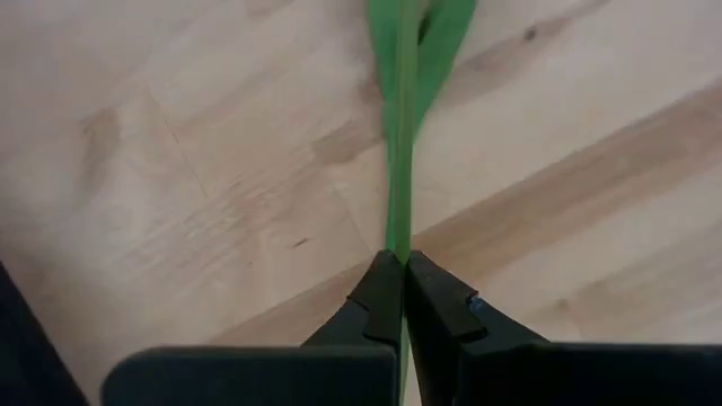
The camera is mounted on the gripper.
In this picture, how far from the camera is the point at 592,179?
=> 13.3 cm
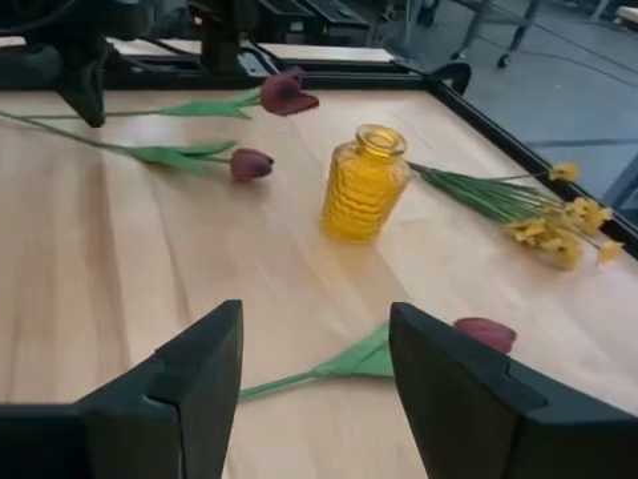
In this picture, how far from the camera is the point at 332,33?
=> 214.2 cm
